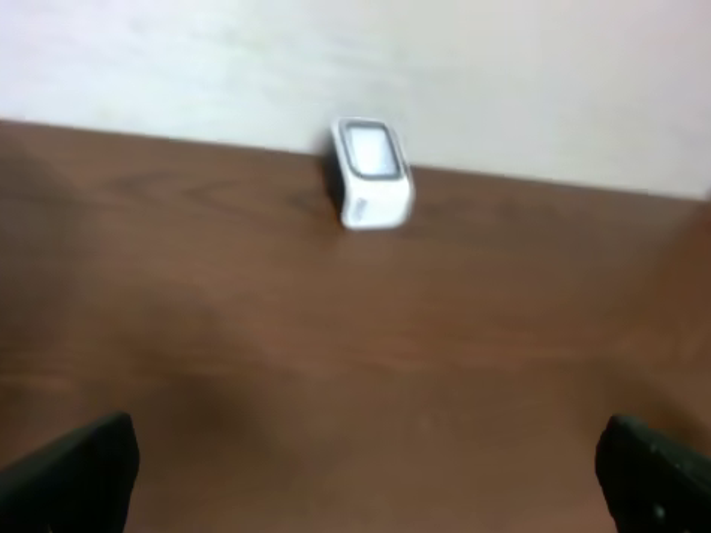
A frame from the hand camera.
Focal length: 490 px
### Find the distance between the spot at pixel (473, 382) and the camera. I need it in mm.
508 millimeters

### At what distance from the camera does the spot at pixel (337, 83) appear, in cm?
62.6 centimeters

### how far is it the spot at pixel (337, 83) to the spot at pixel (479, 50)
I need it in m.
0.192 meters

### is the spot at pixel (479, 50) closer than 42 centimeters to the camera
no

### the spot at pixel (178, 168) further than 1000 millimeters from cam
no

